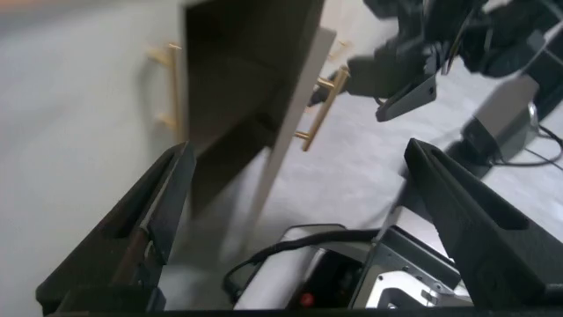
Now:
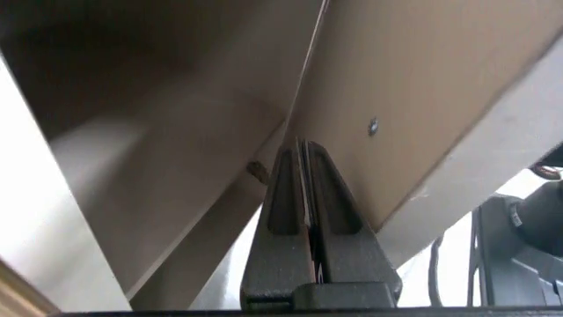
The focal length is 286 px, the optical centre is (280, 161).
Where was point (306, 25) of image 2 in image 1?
[312, 15]
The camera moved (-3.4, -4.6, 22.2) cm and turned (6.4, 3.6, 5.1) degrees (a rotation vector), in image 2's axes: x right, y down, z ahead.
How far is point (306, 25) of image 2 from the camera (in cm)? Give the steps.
In image 1: (312, 15)
Lens distortion: small
Without the rotation = (312, 15) rotated by (-6.4, -3.6, -5.1) degrees = (282, 52)
Disparity in y = 52 - 25 = 27 px
Pixels from centre = 52 - 161 = -109 px
Depth = (focal length * move down - pixels from centre * move ahead) / disparity = (286 * (-4.6) - (-109) * 22.2) / 27 = (-1315.6 - (-2419.8)) / 27 = 1104.2 / 27 = 40.9 cm
